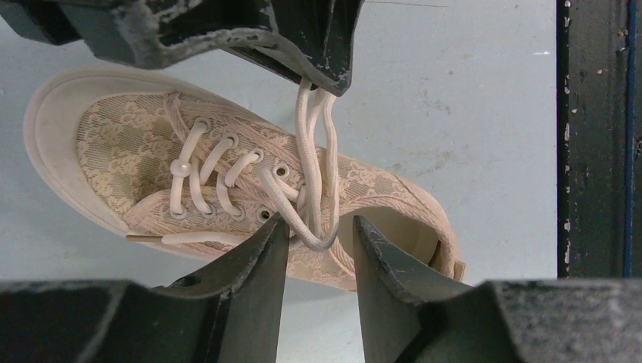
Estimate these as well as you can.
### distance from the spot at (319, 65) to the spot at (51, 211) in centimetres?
approximately 20 cm

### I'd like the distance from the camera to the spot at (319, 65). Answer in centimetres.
approximately 12 cm

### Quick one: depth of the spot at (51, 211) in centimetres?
approximately 20 cm

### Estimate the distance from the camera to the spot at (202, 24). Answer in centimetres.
approximately 7 cm

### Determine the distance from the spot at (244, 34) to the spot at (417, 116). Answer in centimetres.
approximately 19 cm

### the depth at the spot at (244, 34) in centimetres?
approximately 8 cm

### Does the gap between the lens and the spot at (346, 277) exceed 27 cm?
no

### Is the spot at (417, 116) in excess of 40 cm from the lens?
no

